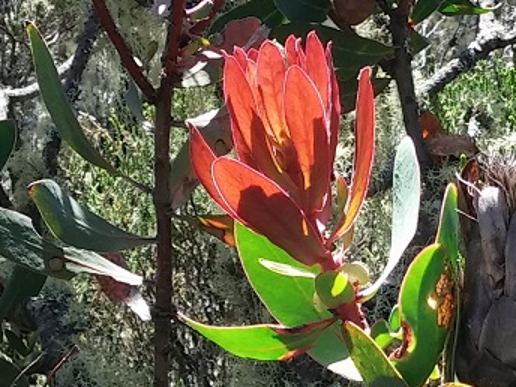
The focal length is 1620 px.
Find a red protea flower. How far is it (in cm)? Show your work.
Location: (287, 147)
Opposite edges: (272, 42), (302, 261)
Apparent size = sqrt((302 - 272)^2 + (261 - 42)^2) = 221 px
True size ≈ 9.6 cm
Distance from the camera = focal length * true size / apparent size = 1620 * 9.6 / 221 = 70.4 cm
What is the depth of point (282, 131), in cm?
71.1
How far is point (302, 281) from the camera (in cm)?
71.0
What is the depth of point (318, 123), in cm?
70.1
